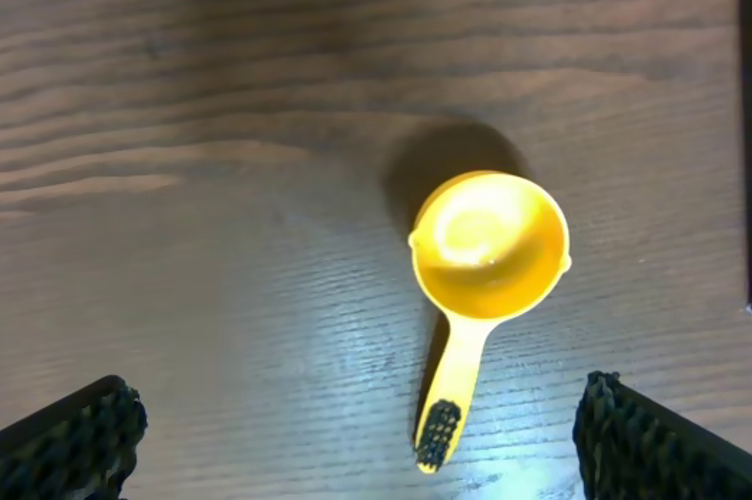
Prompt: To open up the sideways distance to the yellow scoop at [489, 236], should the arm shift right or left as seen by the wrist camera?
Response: Left

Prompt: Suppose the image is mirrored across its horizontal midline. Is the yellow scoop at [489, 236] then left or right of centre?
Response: Right

